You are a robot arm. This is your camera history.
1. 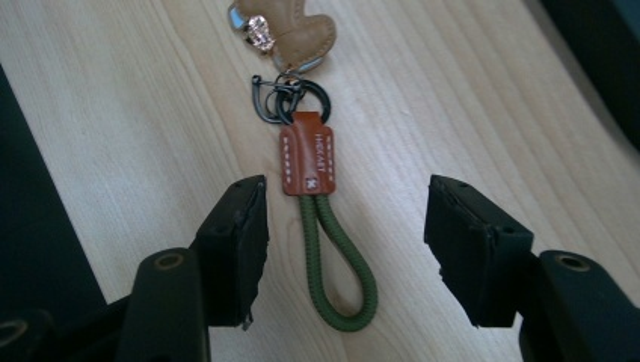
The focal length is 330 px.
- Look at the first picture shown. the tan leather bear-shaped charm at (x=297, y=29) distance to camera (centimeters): 15.5
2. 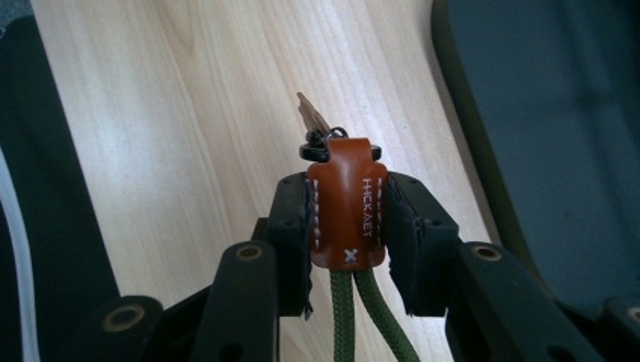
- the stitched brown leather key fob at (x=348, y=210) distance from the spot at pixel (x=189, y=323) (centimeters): 4.4
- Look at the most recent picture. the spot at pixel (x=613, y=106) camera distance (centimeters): 23.5
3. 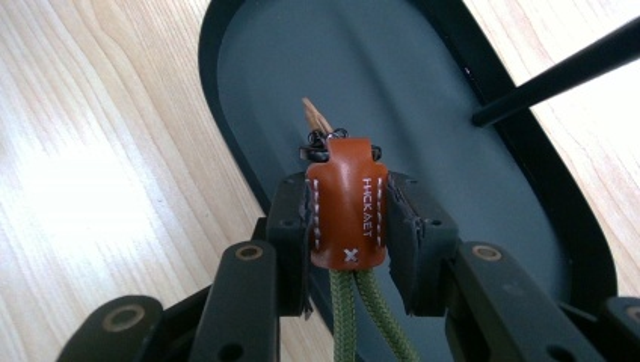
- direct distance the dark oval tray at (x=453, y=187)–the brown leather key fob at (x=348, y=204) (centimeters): 14.4
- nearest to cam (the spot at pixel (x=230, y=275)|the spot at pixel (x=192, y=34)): spot at pixel (x=230, y=275)
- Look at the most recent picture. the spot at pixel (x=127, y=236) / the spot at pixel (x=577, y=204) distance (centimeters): 26.8
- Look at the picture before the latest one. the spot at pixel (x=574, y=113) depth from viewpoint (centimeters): 23.4
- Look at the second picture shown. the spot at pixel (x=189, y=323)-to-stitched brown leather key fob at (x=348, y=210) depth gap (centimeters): 2.2
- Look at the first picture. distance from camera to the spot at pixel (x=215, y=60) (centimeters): 16.9
